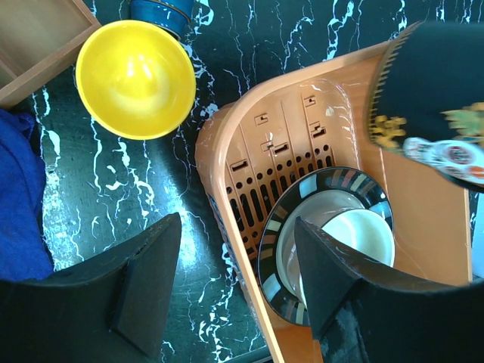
Q: How far does the camera sit from the yellow bowl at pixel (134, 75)? [cm] Reply in plain English.
A: Close to 31.1 cm.
Q: Is the yellow bowl to the gripper's left or to its right? Reply in plain English.
A: The yellow bowl? left.
